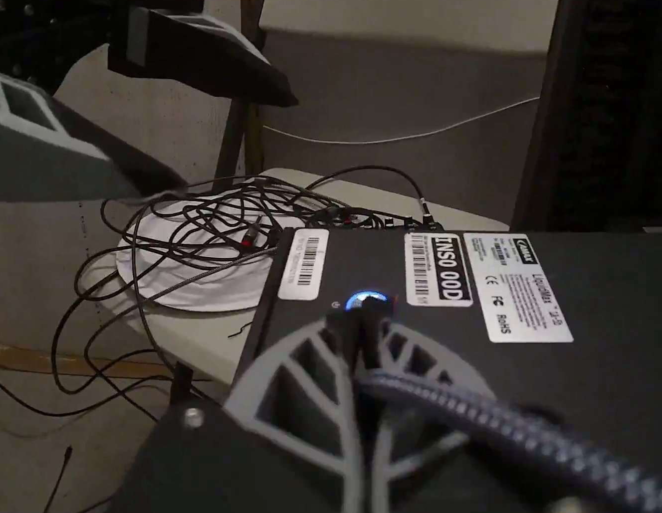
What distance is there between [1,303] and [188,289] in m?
0.777

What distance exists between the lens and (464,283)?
7.76 inches

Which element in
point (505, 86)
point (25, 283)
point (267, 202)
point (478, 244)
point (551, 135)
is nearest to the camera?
point (478, 244)

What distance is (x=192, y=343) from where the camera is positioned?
1.614 ft

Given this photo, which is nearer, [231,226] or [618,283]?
[618,283]

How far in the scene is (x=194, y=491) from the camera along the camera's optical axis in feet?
0.213

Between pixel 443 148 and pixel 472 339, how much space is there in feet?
3.033

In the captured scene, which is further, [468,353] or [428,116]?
[428,116]

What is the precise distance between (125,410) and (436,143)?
849mm

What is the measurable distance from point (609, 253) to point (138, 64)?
0.225 meters

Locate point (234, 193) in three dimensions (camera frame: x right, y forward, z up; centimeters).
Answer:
(-13.9, 69.2, 8.8)

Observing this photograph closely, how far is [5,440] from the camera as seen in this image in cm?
90.9

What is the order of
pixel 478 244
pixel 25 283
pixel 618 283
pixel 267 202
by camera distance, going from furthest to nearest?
pixel 25 283, pixel 267 202, pixel 478 244, pixel 618 283

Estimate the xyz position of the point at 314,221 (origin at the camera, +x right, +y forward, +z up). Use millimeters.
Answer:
(-23, 643, 44)

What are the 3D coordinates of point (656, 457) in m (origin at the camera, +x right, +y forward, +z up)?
(0.092, 0.128, -0.060)

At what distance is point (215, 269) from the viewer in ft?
1.747

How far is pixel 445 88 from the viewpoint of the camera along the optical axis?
38.14 inches

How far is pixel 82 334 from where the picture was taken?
1.037m

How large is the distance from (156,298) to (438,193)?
734 mm

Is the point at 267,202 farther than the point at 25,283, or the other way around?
the point at 25,283

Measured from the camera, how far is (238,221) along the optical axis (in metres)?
0.621

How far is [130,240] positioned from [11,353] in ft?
2.436

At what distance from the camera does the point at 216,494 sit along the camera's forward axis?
2.54 inches
